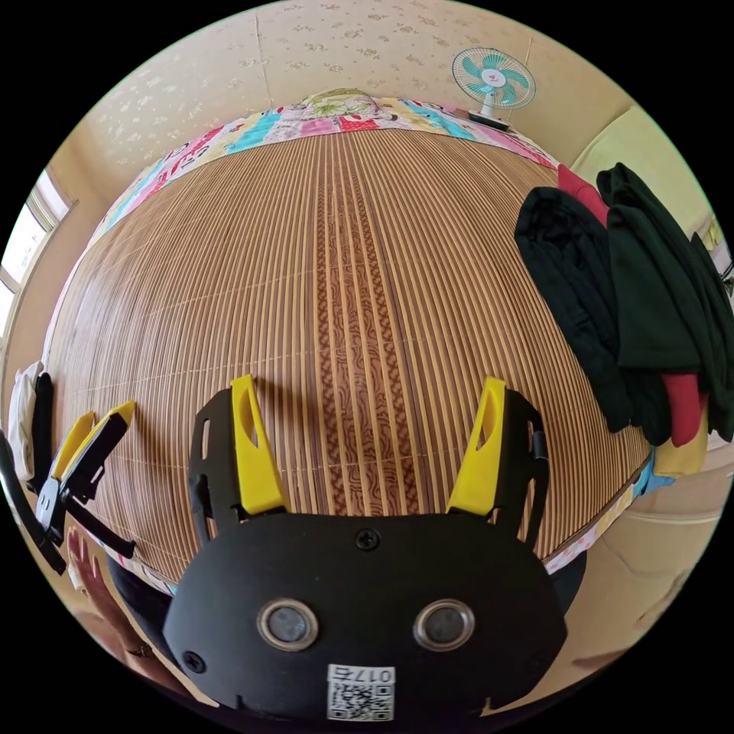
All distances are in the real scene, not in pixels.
- distance from pixel (359, 243) to pixel (404, 372)?
- 5.0 inches
- need distance pixel (180, 378) to pixel (457, 316)
- 9.2 inches
- Distance from camera to pixel (423, 262): does it exceed 9 inches?
- no
- Tell me the distance from the viewpoint to pixel (359, 243).
- 6.9 inches
- Give me the depth of pixel (457, 316).
- 6.1 inches
- Which is the closer of the two, pixel (180, 378) or pixel (326, 201)?
- pixel (180, 378)
